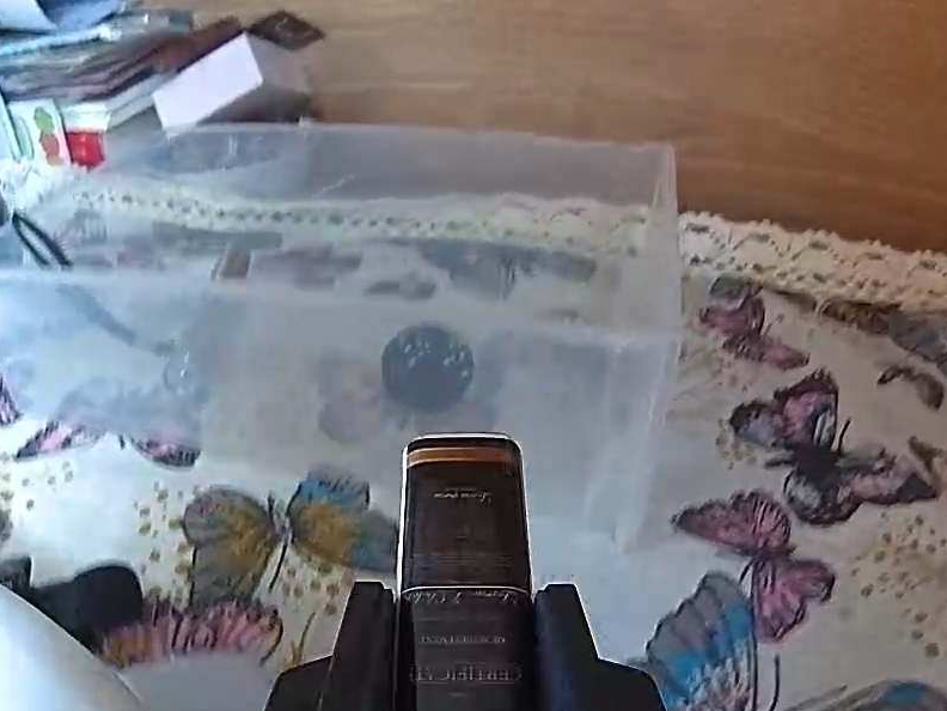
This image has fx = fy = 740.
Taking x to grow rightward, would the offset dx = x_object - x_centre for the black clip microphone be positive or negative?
Negative.
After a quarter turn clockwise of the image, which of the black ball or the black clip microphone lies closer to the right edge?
The black ball.
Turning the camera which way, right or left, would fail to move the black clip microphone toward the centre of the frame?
Right.
